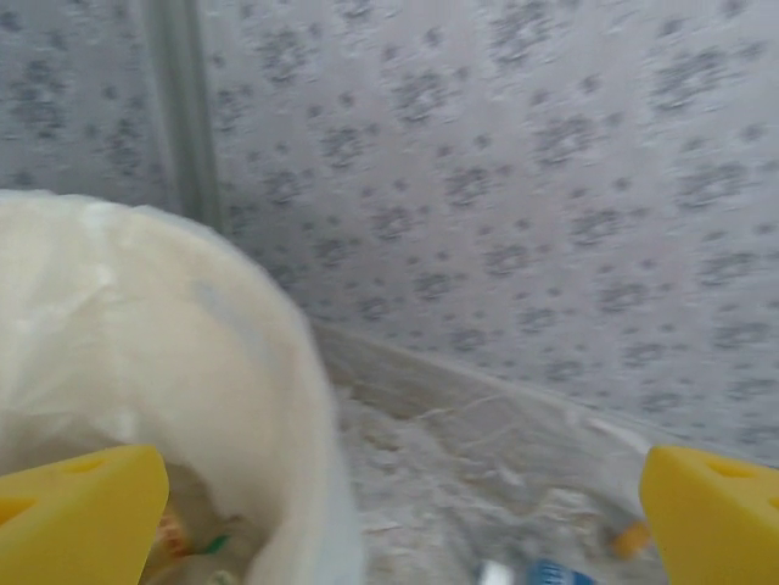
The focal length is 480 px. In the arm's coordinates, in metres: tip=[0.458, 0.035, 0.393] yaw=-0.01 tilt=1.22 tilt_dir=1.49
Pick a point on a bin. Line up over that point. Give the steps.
Bin: pixel (184, 536)
Where the gripper would land: below the image
Offset right in the image ≈ -0.109 m
Offset up in the image ≈ 0.076 m
Image right, in the arm's axes = (cos(yaw), sin(yaw)) = (cos(-0.01), sin(-0.01)) = (1.000, -0.010)
Image up, in the arm's axes = (-sin(yaw), cos(yaw)) = (0.010, 1.000)
Move = offset right × image right + offset up × image up = -0.109 × (1.000, -0.010) + 0.076 × (0.010, 1.000) = (-0.108, 0.077) m
Goal = tip + move = (0.458, 0.035) + (-0.108, 0.077) = (0.350, 0.112) m
Length of the move = √((-0.108)² + 0.077²) = 0.133 m
Lined up to begin with (within 0.02 m)? 0.133 ≥ 0.02, so no
